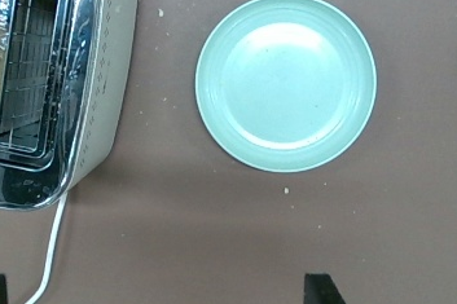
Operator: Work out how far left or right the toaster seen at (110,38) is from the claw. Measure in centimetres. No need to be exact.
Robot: Maybe 6 centimetres left.
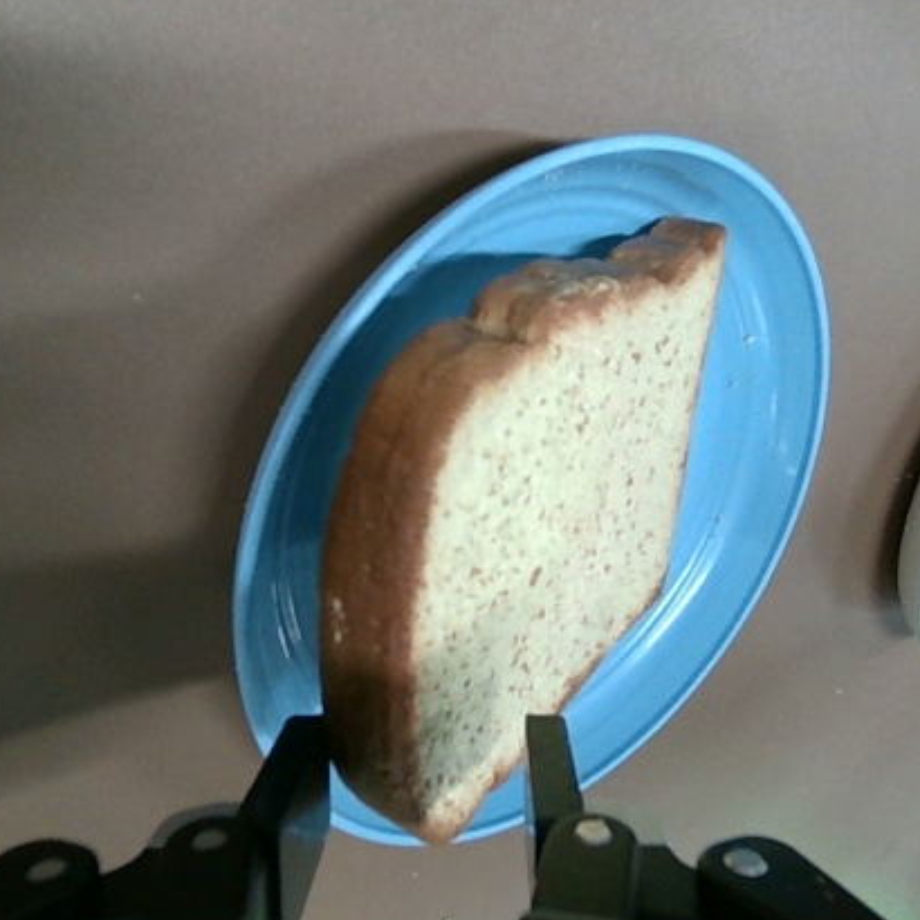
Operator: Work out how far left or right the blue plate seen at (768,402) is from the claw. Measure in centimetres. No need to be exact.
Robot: Maybe 10 centimetres right.
